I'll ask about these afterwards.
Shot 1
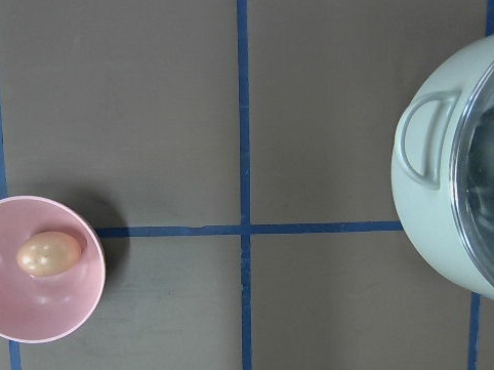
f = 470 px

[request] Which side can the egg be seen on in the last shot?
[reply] left
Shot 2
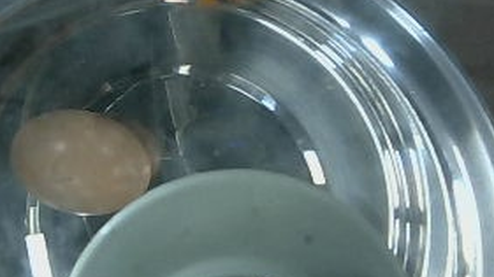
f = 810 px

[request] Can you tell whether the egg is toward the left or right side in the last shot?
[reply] left
